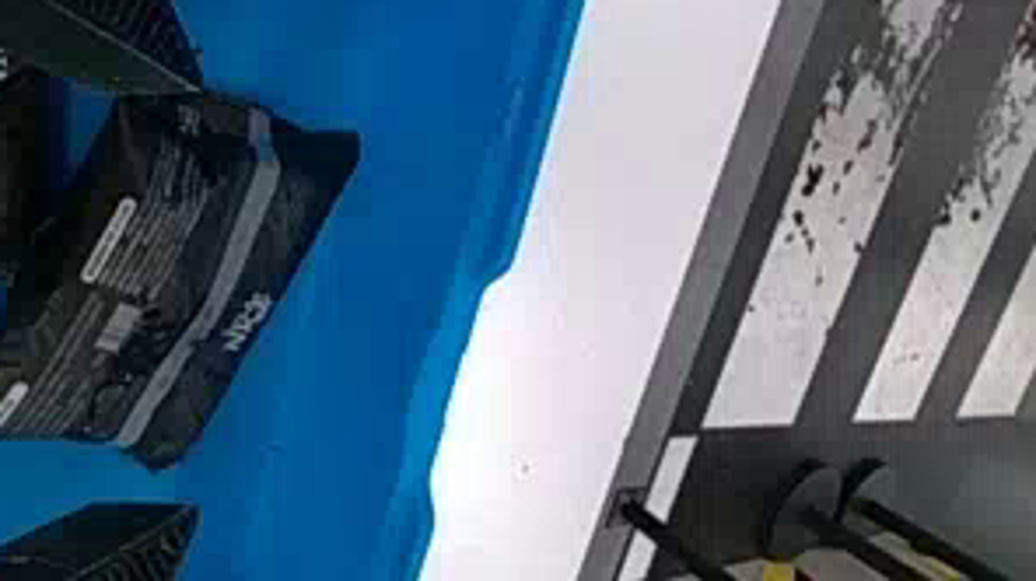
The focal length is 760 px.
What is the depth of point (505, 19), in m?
0.218
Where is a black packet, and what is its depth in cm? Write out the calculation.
Pixel: (162, 260)
Opposite edges: (41, 440), (237, 105)
Apparent size = sqrt((237 - 41)^2 + (440 - 105)^2) = 388 px
Physical size ≈ 11.4 cm
Depth = focal length * physical size / apparent size = 760 * 11.4 / 388 = 22.3 cm
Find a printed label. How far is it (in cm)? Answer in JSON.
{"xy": [120, 222], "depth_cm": 19.8}
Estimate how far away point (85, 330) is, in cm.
20.7
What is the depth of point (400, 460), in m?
0.250
